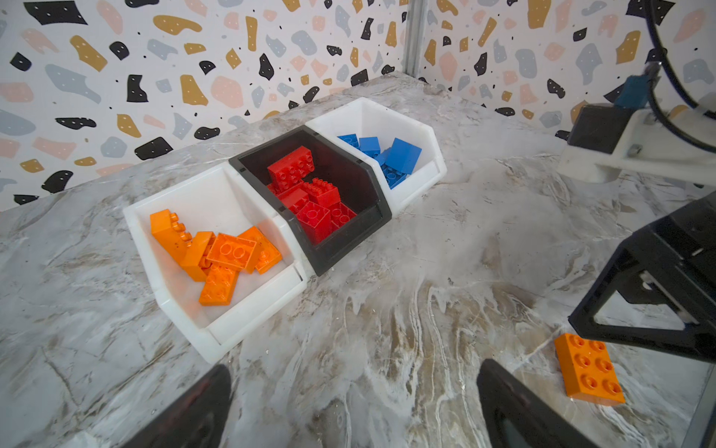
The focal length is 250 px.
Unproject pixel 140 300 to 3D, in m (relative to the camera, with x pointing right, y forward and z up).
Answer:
(-0.248, 0.291, -0.069)

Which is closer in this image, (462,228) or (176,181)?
(462,228)

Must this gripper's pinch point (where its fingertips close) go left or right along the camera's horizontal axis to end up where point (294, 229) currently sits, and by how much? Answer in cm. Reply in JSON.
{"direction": "left", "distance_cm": 5.9}

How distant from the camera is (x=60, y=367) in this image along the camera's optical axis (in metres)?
0.25

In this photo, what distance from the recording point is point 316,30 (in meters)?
0.54

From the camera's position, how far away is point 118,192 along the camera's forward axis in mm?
411

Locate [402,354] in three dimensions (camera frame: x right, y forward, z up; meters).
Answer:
(0.048, 0.245, -0.107)

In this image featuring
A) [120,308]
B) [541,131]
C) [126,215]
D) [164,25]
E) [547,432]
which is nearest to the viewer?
[547,432]

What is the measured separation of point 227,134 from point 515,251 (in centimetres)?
54.9

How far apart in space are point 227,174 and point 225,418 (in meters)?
0.28

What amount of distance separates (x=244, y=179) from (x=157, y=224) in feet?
0.33

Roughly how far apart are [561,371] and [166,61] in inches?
26.63

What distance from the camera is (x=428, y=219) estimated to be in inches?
13.84

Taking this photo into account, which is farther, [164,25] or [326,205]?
[164,25]

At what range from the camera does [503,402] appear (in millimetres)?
76

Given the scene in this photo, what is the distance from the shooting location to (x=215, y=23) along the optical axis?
0.44 meters

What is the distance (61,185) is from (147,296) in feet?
1.10

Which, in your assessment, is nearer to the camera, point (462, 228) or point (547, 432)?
point (547, 432)

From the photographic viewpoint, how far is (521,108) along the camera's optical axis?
0.56 meters

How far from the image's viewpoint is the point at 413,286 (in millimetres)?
290

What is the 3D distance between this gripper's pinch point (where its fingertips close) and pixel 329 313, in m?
0.18

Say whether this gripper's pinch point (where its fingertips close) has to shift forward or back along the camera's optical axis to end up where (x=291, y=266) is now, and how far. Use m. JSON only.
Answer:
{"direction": "forward", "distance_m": 0.165}

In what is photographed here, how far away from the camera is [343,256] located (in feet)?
0.94

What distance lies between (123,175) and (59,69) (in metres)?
0.15

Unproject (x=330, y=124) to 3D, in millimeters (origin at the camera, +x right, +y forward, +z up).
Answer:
(-36, 394, 165)

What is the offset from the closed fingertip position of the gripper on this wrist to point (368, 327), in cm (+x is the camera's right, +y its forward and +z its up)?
(1.7, 16.8, -3.8)

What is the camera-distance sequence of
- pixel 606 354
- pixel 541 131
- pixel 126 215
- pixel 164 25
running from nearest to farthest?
pixel 606 354 < pixel 126 215 < pixel 164 25 < pixel 541 131
